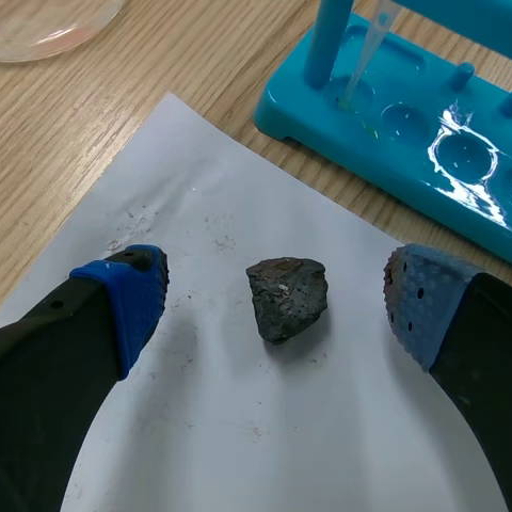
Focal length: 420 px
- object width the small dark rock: 22 millimetres
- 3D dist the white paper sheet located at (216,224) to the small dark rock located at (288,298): 39 millimetres
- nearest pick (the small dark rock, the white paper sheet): the small dark rock
